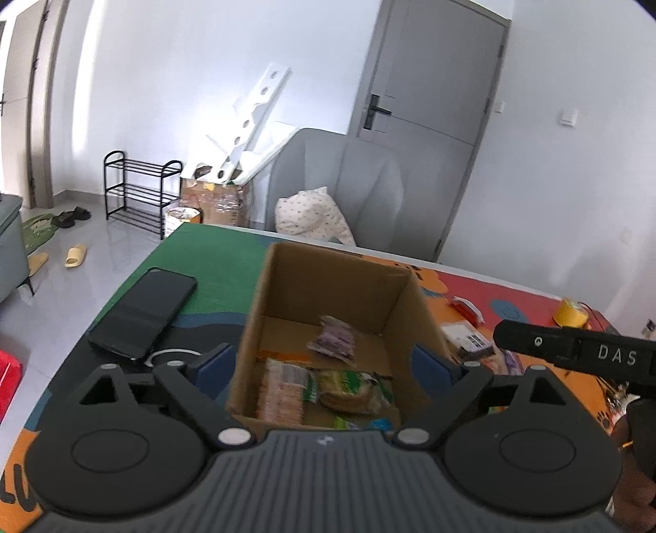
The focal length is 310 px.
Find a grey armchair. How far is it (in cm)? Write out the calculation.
Location: (361, 174)
Opposite edges: (270, 176), (402, 199)
Size in the image = sqrt((402 - 270)**2 + (199 - 176)**2) = 134 px
Actual size ~ 45.1 cm
Depth = focal length * actual size / size in the image = 310 * 45.1 / 134 = 104.3 cm
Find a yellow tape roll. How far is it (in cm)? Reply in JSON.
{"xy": [570, 313], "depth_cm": 48.2}
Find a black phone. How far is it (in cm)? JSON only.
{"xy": [128, 332], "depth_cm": 26.4}
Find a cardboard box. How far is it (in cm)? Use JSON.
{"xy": [306, 282], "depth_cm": 32.4}
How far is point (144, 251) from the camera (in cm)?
163.7
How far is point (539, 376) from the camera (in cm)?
7.6
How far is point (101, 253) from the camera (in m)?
1.510
